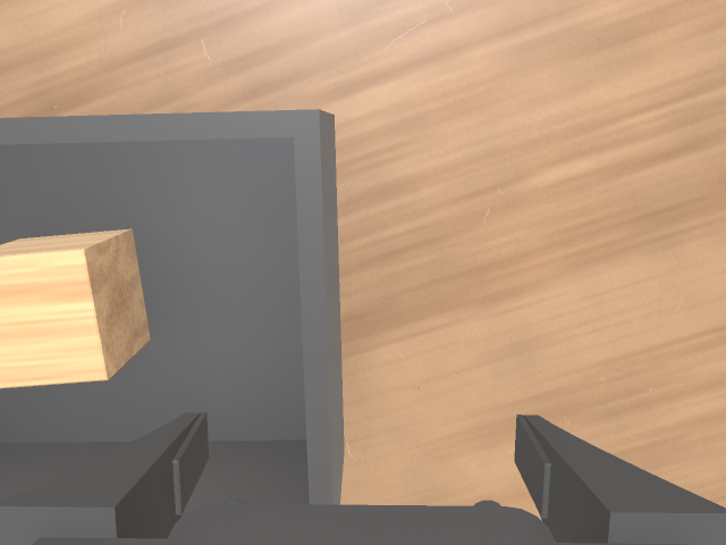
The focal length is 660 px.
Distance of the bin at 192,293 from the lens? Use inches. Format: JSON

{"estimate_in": 9.1}

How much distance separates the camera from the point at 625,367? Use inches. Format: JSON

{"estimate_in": 9.4}

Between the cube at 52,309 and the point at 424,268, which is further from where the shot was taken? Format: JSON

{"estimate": "point at 424,268"}

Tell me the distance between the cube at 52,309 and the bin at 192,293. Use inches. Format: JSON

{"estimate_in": 2.0}

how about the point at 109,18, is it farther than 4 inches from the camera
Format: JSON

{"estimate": true}

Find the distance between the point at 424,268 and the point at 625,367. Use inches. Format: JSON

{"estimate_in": 3.2}

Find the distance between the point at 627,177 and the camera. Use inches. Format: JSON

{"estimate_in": 8.8}

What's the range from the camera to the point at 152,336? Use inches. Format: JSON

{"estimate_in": 9.3}

